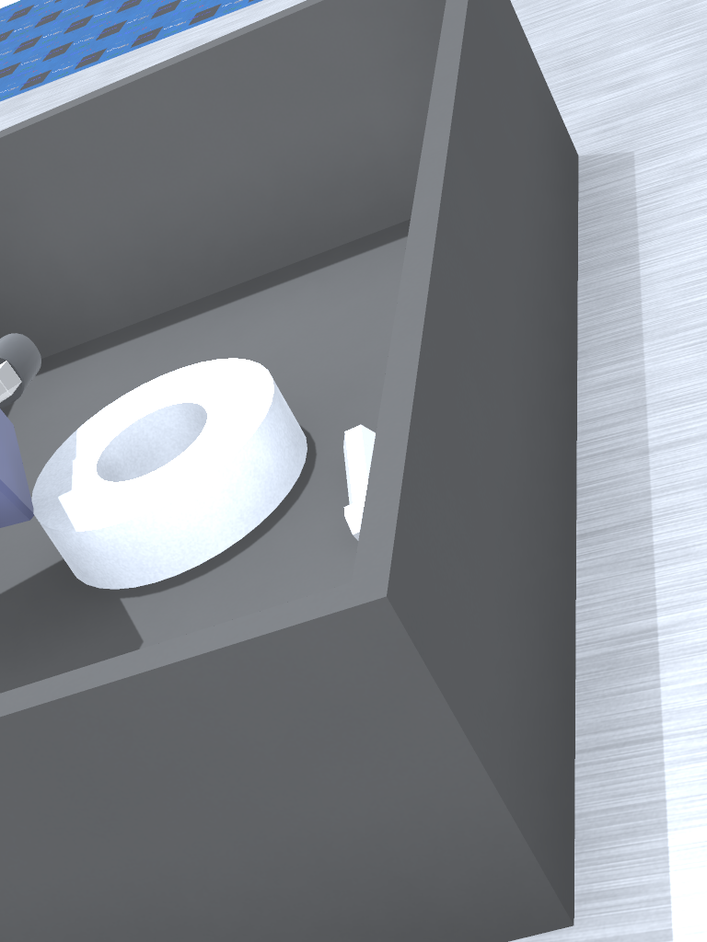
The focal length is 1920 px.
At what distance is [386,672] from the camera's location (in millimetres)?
294

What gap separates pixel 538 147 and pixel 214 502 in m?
0.135

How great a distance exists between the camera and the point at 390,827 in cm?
31.2

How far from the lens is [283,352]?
54.2cm

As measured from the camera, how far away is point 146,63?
2.781 ft

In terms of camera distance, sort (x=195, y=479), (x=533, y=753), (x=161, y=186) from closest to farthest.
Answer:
(x=533, y=753) → (x=195, y=479) → (x=161, y=186)

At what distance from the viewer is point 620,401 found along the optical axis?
44.7cm

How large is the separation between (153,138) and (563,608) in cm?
24.9

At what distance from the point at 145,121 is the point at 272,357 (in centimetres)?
8.5

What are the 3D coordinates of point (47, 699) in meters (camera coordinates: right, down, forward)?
(-0.049, 0.036, 0.305)

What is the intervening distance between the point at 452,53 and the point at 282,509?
117 millimetres

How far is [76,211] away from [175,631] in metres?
0.187

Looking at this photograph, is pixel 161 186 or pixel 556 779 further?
pixel 161 186

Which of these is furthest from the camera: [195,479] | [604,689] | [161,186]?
[161,186]

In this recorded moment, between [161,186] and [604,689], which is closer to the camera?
[604,689]

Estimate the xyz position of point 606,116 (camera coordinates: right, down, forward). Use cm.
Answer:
(7.7, -10.8, 58.1)

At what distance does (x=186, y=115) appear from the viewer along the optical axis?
0.565m

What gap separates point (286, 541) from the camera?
0.458 m

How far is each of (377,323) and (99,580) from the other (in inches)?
4.37

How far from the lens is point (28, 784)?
1.034ft

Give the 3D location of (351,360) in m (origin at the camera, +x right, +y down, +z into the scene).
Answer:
(-0.001, -0.030, 0.519)

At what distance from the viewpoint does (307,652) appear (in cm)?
29.3
